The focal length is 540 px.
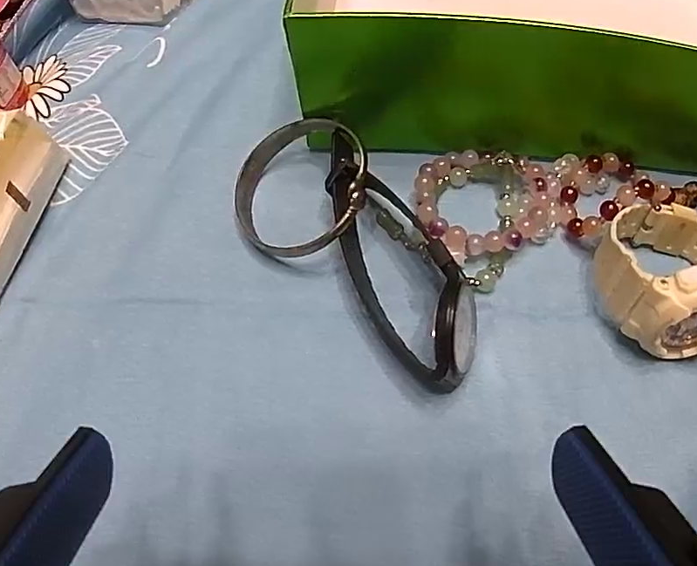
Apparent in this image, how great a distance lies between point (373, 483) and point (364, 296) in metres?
0.066

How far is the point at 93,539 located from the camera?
0.521 ft

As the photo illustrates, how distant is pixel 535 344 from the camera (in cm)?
18.6

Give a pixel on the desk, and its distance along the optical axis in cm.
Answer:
[174, 336], 19.5 cm

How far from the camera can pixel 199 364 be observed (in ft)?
0.623

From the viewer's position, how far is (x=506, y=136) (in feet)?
0.701

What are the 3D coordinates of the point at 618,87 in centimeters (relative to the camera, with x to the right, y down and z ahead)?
(10.6, -7.6, 18.1)

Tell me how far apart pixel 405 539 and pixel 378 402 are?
0.048m

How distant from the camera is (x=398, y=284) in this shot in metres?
0.201

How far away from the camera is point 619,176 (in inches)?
8.57

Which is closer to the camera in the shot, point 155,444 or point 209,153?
point 155,444

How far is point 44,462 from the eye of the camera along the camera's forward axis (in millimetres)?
172

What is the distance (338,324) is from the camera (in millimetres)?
194

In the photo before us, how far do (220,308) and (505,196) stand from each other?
12.3 centimetres

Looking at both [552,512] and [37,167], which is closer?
[552,512]

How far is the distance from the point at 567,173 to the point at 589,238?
2.8cm

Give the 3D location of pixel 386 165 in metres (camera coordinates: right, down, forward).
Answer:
(0.016, -0.051, 0.228)

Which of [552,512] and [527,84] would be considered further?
[527,84]
